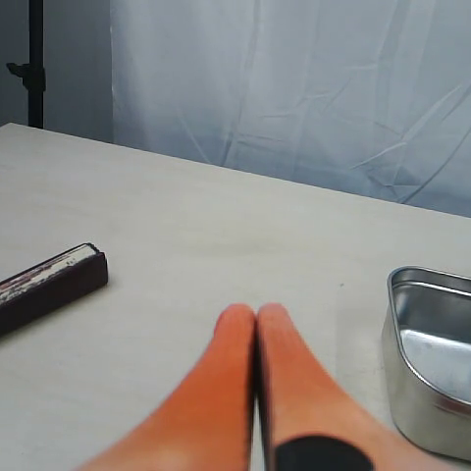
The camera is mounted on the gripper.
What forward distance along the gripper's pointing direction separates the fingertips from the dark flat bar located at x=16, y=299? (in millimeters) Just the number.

220

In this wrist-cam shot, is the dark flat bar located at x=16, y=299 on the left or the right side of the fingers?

left

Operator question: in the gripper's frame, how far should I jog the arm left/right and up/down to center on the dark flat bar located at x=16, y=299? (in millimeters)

178 left, 117 down

